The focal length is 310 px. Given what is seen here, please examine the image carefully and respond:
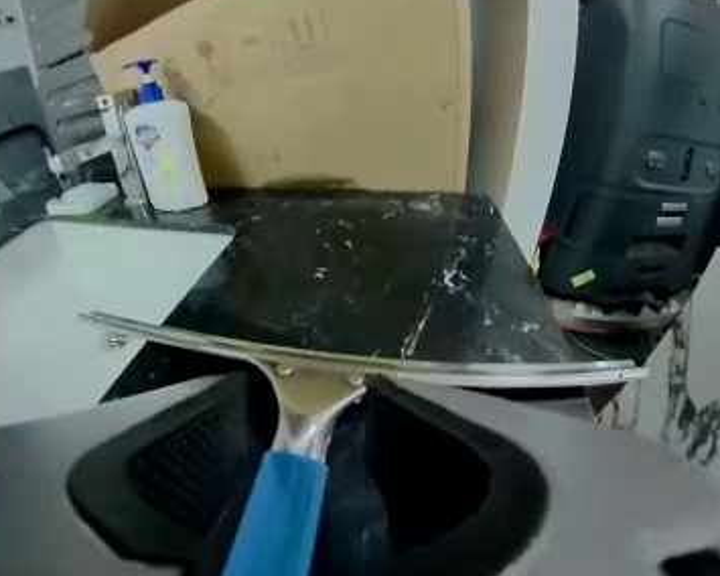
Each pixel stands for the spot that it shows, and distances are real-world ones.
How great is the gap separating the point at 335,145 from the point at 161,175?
0.746ft

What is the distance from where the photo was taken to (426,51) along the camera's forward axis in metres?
0.247

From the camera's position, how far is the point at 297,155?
0.354m

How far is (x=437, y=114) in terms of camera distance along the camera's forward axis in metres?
0.301

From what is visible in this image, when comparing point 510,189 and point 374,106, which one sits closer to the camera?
point 374,106

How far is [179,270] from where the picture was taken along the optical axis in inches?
10.21

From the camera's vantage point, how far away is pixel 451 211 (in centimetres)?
33.8

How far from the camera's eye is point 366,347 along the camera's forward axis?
0.657 feet

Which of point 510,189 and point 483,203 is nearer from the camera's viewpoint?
point 483,203

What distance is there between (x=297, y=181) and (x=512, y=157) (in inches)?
16.55

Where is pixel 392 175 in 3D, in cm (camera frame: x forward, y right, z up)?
(36.8, 4.4, 13.9)

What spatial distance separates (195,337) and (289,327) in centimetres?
6.4

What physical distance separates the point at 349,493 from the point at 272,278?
6.73 inches

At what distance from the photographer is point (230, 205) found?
362 millimetres

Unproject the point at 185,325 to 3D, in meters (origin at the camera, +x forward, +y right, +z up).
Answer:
(0.207, -0.128, -0.032)

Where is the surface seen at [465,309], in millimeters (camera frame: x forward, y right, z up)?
(226, 77, -17)

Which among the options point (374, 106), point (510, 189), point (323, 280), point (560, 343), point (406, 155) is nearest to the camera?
point (560, 343)

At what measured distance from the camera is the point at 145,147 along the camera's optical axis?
28.7 centimetres

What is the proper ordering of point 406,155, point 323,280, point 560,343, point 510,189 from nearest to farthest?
point 560,343
point 323,280
point 406,155
point 510,189

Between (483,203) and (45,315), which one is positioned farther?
(483,203)

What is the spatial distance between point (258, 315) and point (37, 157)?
2368 millimetres

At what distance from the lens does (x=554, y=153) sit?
0.507 meters

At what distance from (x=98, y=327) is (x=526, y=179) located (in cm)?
68.9
